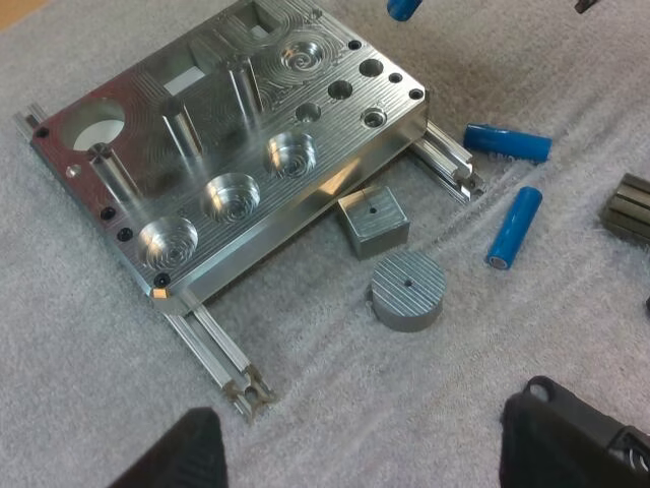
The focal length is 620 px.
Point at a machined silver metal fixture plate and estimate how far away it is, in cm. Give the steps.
Pixel: (199, 158)
Endpoints: (96, 222), (350, 29)
Size in pixels = sqrt((350 - 96)**2 + (222 - 29)**2) = 319 px
Actual size ~ 24.3 cm
Distance = focal length * actual size / size in pixels = 620 * 24.3 / 319 = 47.2 cm
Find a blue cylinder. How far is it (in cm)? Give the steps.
Pixel: (526, 203)
Endpoints: (495, 268), (534, 188)
Size in pixels = sqrt((534 - 495)**2 + (268 - 188)**2) = 89 px
Actual size ~ 6.8 cm
Distance = focal length * actual size / size in pixels = 620 * 6.8 / 89 = 47.4 cm
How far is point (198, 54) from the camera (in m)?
0.497
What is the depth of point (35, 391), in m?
0.426
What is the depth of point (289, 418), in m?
0.405
